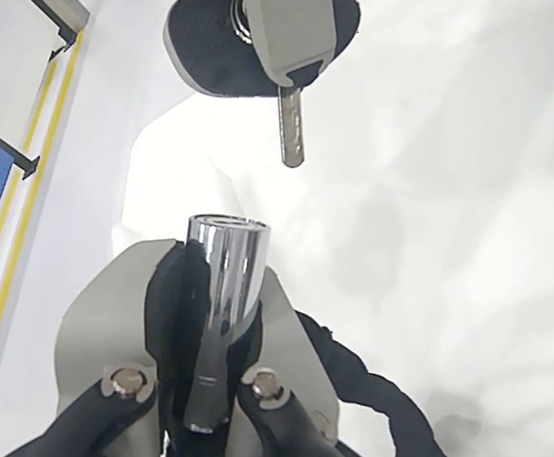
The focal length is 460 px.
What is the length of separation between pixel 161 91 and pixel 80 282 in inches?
41.86

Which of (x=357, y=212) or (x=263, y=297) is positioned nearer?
(x=263, y=297)

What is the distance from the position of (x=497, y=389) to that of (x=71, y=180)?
7.818 ft

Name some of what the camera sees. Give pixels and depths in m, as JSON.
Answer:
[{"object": "chrome cylinder", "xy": [226, 302], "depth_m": 0.100}, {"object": "key blade", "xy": [290, 127], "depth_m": 0.153}]

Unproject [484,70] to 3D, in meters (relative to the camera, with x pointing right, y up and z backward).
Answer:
(0.183, 0.141, -0.465)

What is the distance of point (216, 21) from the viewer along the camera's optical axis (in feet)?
0.466

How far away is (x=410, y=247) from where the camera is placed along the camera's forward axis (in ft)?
1.328

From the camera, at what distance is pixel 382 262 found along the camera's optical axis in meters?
0.409

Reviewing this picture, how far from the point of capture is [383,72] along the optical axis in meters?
0.532

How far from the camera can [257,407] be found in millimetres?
84

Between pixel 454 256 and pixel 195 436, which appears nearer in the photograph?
pixel 195 436

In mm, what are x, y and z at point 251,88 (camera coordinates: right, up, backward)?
(-8, 44, -149)

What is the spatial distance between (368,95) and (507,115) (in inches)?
5.65

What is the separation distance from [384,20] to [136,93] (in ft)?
6.841

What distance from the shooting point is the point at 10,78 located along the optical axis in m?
2.899

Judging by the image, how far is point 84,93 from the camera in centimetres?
289.4

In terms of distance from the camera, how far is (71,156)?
248.5 centimetres

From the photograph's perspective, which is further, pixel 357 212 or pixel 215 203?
pixel 215 203
